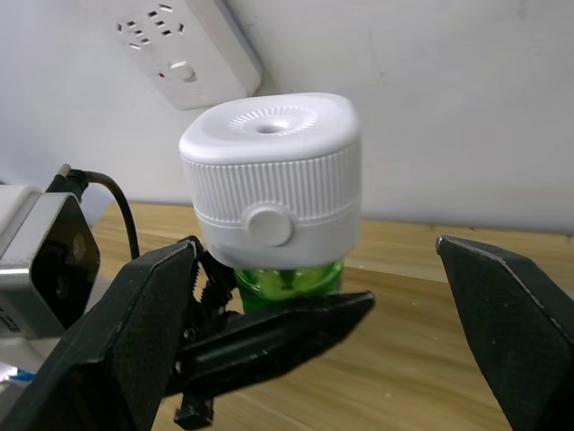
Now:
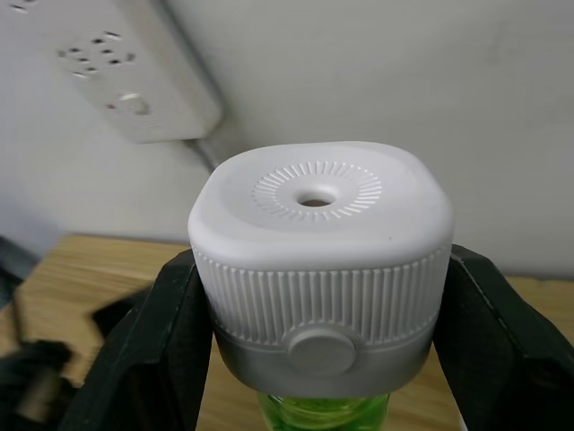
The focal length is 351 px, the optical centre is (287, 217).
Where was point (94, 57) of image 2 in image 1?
[148, 28]
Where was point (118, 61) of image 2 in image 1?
[170, 32]
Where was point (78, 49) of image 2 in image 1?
[134, 22]
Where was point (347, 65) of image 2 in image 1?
[378, 27]
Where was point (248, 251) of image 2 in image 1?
moved
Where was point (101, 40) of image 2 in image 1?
[155, 13]
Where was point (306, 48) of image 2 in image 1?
[339, 13]
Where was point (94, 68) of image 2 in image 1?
[148, 39]
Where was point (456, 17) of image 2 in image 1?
out of view
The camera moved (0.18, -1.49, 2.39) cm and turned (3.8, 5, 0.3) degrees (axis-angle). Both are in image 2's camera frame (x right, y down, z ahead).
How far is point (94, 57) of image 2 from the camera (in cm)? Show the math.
Match in image 1: (148, 28)
Lens distortion: small
With the camera's turn undone = (148, 28) rotated by (-3.8, -5, -0.3) degrees = (116, 51)
Disparity in x = 116 - 94 = 22 px
Pixels from centre = 116 - 287 = -171 px
Depth = (focal length × move right - pixels from centre × move ahead) / disparity = (351 × 0.18 - (-171) × 2.39) / 22 = (63.18 - (-408.69)) / 22 = 471.87 / 22 = 21.4 cm
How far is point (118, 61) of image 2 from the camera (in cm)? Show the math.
Match in image 1: (170, 32)
Lens distortion: small
With the camera's turn undone = (170, 32) rotated by (-3.8, -5, -0.3) degrees = (138, 56)
Disparity in x = 138 - 118 = 20 px
Pixels from centre = 138 - 287 = -149 px
Depth = (focal length × move right - pixels from centre × move ahead) / disparity = (351 × 0.18 - (-149) × 2.39) / 20 = (63.18 - (-356.11)) / 20 = 419.29 / 20 = 21.0 cm
